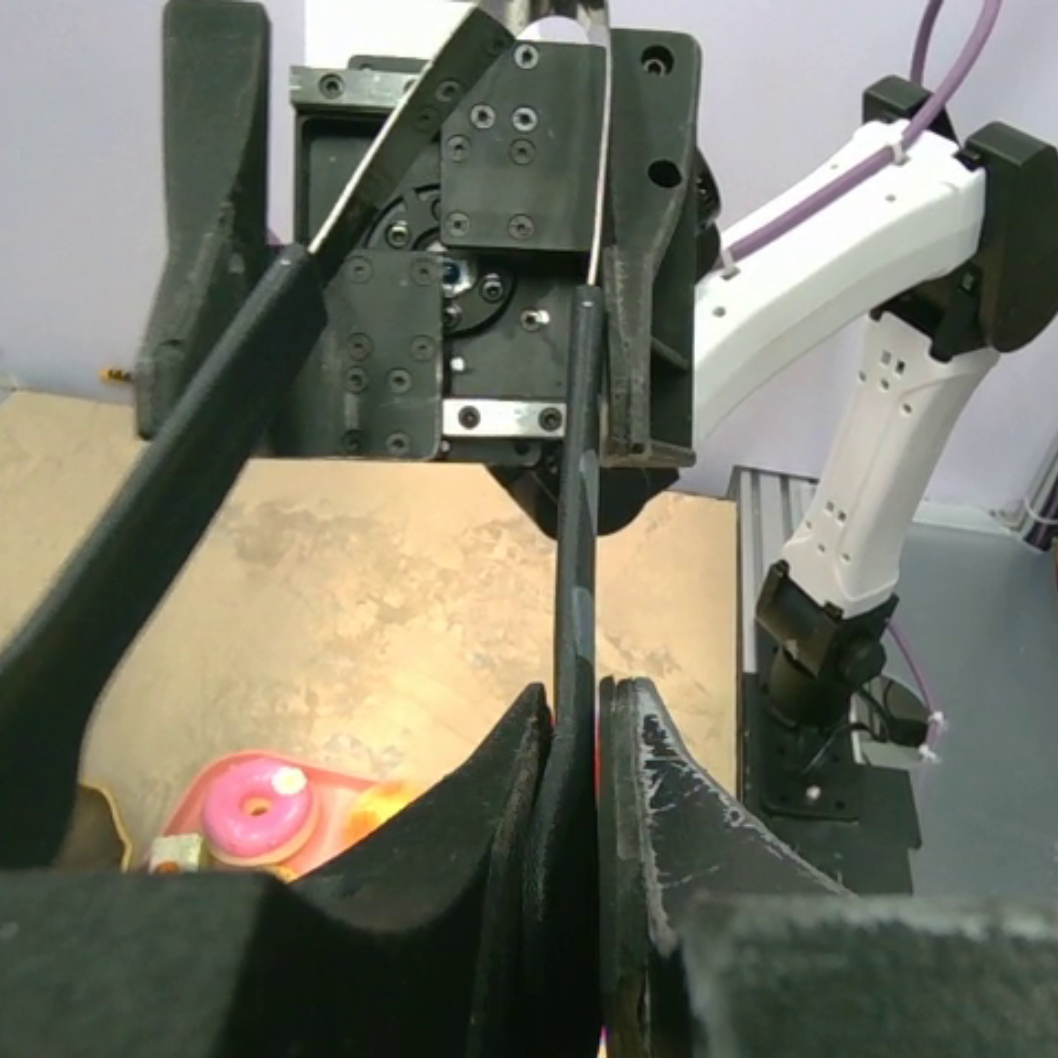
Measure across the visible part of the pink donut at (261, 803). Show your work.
Actual span ~ 6.9 cm
Opposite edges: (203, 812), (316, 812)
Span in pixels = 316 - 203 = 113 px
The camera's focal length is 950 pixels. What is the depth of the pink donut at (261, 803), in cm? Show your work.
Depth = focal length * actual span / span in pixels = 950 * 6.9 / 113 = 58.0 cm
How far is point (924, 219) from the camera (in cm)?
40.2
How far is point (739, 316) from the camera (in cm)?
37.7
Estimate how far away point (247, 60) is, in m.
0.20
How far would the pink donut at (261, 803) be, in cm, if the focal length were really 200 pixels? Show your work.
Depth = focal length * actual span / span in pixels = 200 * 6.9 / 113 = 12.2 cm
